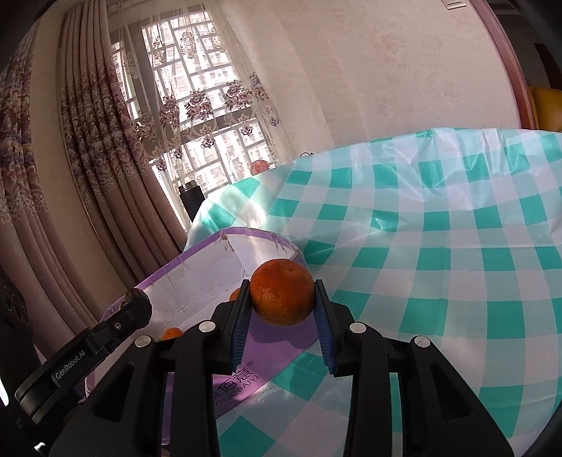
Q1. gripper aperture needed for the brown fruit at x=281, y=286? Tell me briefly.
A1. About 0.033 m.

Q2. For this image, determine the depth of the teal checked cloth. Answer in a sentence.
A2. The camera is 0.330 m from the teal checked cloth.

